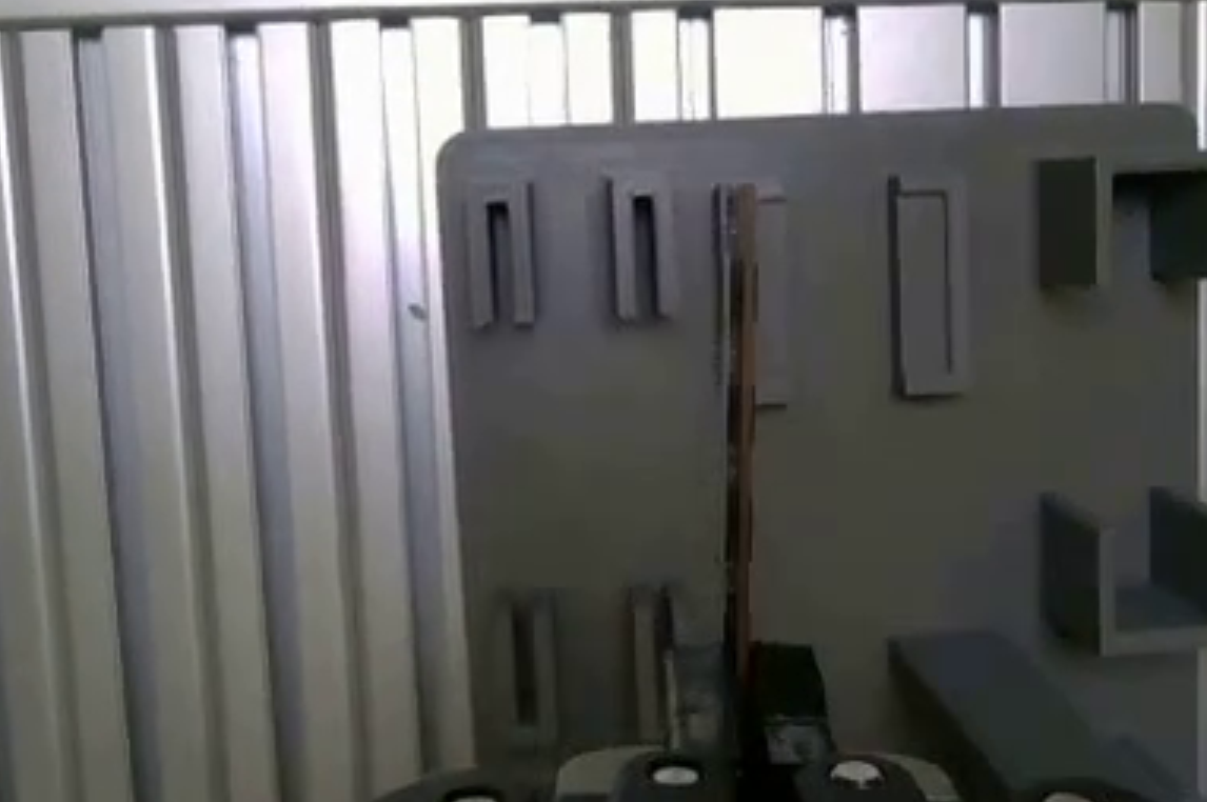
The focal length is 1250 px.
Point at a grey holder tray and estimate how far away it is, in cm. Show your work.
Pixel: (974, 342)
Endpoints: (456, 445), (1195, 445)
Size in pixels = 1195 − 456 = 739 px
Physical size ≈ 20.5 cm
Distance from the camera = focal length × physical size ÷ size in pixels = 1250 × 20.5 ÷ 739 = 34.7 cm
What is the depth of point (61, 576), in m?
0.335
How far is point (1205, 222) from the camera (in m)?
0.312
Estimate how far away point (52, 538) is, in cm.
33.4
